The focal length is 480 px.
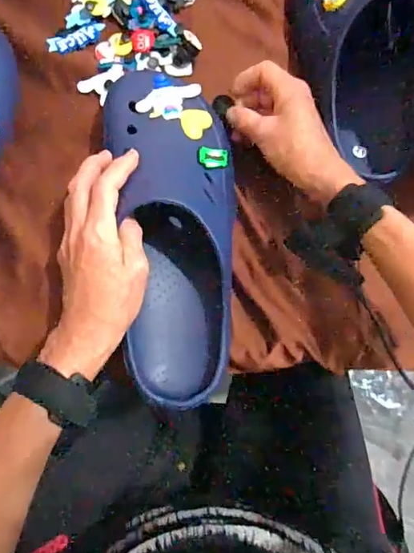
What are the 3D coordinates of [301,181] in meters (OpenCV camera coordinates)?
(0.074, -0.081, 0.386)

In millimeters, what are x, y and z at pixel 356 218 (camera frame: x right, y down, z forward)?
(134, -59, 443)

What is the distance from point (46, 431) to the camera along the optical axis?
0.329 metres

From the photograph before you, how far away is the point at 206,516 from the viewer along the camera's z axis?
456mm

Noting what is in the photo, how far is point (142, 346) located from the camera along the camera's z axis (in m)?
0.401

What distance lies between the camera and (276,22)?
49.5 cm

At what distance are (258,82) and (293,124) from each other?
0.065 m

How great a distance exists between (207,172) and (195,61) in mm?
164

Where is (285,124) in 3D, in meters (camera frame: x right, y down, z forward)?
(0.063, -0.131, 0.393)

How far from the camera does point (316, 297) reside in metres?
0.450

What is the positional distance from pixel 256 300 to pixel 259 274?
0.025m

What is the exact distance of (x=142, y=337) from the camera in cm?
40.3

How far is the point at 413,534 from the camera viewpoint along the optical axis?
106.5cm

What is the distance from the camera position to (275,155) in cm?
39.8

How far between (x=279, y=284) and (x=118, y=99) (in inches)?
8.82

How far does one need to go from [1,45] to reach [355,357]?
17.55 inches

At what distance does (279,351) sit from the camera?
17.29 inches
